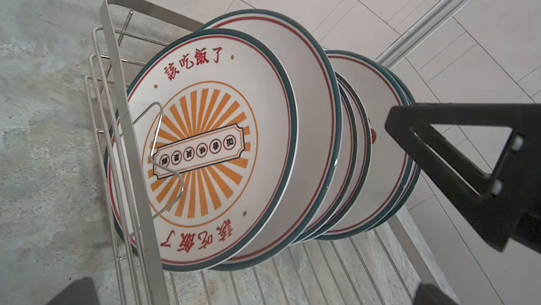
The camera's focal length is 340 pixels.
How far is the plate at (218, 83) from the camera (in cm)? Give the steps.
Real size ~ 17.2 cm
Opposite edges: (197, 32), (241, 248)
Apparent size = sqrt((241 - 197)**2 + (248 - 32)**2) = 220 px
Depth = focal length * real size / apparent size = 340 * 17.2 / 220 = 26.6 cm
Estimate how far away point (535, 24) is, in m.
0.68
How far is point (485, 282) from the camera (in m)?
0.66
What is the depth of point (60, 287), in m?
0.24
